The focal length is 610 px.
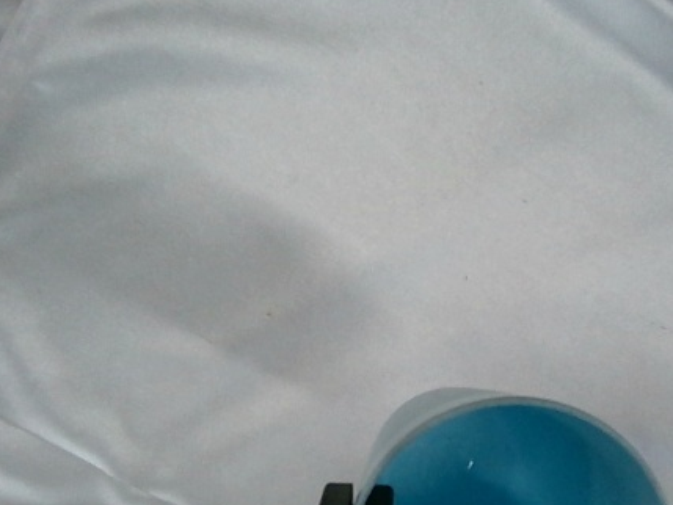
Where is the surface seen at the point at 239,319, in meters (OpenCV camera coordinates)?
(-0.049, 0.035, 0.315)

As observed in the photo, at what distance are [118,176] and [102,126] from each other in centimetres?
2.4

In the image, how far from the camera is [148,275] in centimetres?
31.5

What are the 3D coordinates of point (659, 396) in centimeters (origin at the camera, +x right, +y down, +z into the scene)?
(17.4, 7.7, 30.7)

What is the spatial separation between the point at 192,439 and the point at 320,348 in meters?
0.086

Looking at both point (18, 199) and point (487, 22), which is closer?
point (487, 22)

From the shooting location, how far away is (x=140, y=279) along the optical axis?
1.034 feet

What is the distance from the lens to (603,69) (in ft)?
0.943

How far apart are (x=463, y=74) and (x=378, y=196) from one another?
0.231 feet

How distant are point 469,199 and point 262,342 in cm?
12.8

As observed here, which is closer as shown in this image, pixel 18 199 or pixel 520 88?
pixel 520 88

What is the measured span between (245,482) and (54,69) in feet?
0.740

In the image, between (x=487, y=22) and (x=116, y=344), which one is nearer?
(x=487, y=22)

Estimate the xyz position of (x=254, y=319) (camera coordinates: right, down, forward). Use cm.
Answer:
(-4.1, 3.5, 31.5)

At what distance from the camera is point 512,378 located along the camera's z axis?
0.310 metres

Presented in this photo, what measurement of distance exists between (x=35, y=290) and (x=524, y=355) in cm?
25.1

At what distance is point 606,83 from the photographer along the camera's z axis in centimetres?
28.8

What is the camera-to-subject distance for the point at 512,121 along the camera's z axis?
0.294 metres

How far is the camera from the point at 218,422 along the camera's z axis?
32.3cm

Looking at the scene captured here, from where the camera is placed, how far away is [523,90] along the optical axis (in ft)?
0.956

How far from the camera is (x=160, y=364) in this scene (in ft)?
1.051
